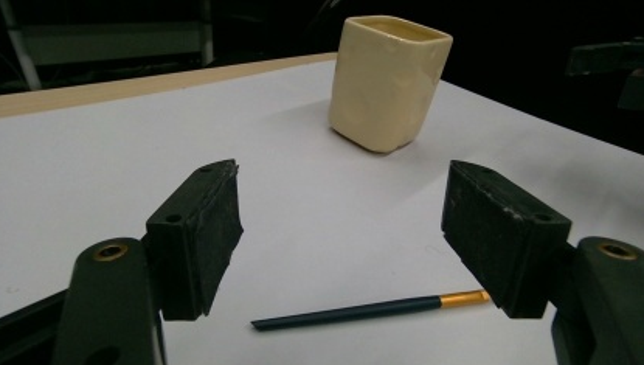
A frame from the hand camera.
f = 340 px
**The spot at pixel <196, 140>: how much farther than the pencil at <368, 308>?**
Approximately 12.2 cm.

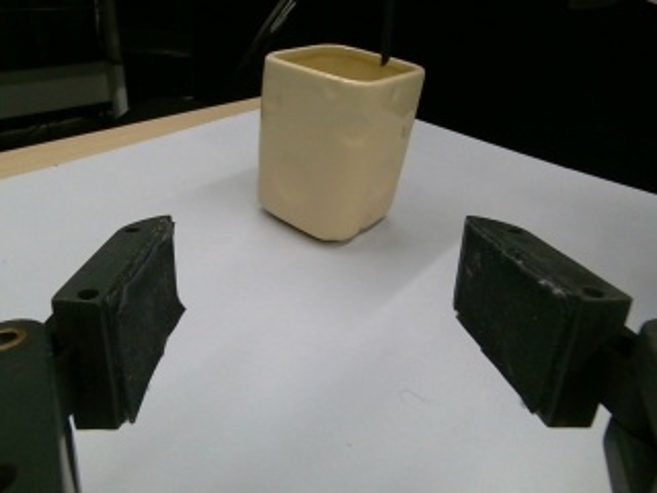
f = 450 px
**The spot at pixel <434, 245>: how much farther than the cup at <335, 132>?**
Approximately 6.9 cm.

